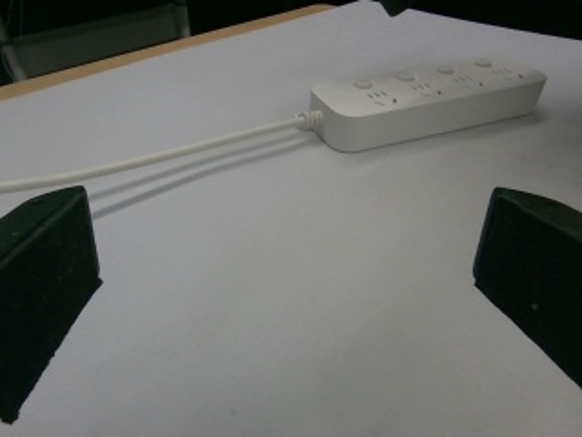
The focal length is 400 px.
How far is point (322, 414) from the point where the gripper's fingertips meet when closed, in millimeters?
95

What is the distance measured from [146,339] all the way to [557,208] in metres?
0.172

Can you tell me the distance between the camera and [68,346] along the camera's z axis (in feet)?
0.595

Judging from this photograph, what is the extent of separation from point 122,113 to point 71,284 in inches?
13.30

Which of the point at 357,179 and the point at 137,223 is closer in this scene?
the point at 137,223

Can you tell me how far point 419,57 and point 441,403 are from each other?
0.432 metres

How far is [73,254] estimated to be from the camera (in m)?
0.079

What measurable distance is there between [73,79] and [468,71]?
420 millimetres

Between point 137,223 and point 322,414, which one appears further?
point 137,223

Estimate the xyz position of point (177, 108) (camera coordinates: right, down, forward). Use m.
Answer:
(-0.112, -0.108, 0.379)

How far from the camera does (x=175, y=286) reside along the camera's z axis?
0.212 metres

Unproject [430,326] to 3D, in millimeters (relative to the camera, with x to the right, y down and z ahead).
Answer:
(67, 53, 198)

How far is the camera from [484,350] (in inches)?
7.44

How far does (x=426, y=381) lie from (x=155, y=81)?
1.315ft

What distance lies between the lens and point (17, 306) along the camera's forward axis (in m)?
0.062

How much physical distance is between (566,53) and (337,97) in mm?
355

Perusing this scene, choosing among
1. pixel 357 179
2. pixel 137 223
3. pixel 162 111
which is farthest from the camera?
pixel 162 111

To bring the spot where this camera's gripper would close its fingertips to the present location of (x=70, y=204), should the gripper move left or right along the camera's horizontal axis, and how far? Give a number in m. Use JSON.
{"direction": "left", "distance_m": 0.046}

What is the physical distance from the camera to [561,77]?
44.3cm

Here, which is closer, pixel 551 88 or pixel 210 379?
pixel 210 379

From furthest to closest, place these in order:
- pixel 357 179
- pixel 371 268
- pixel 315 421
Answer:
pixel 357 179 > pixel 371 268 > pixel 315 421

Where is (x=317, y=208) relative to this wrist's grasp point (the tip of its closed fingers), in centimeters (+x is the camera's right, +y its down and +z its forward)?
(1.7, -0.9, 15.4)

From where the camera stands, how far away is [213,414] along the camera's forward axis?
161mm

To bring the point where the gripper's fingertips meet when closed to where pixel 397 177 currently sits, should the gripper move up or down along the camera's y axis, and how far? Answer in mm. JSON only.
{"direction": "up", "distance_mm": 32}

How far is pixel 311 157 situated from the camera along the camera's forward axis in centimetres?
31.5

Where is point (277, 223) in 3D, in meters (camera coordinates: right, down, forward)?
(-0.009, 0.003, 0.254)

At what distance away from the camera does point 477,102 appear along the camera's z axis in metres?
0.337
